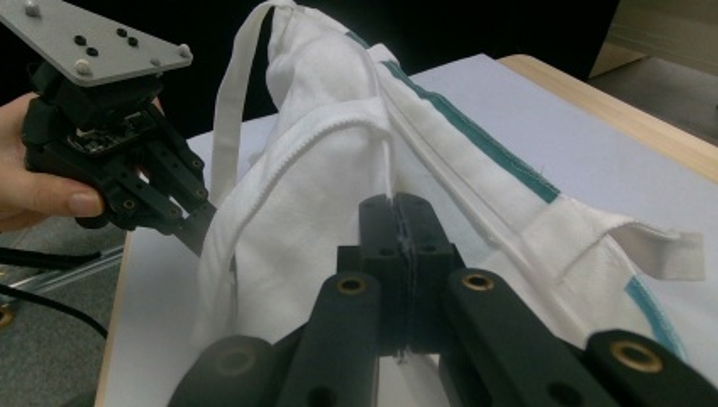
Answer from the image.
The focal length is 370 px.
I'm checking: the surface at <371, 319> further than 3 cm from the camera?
Yes.
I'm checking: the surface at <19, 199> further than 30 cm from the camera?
No.
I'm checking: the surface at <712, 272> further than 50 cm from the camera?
No.
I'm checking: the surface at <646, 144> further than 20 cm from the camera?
Yes.
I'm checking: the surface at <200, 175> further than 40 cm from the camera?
No.
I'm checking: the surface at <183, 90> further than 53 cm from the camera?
Yes.
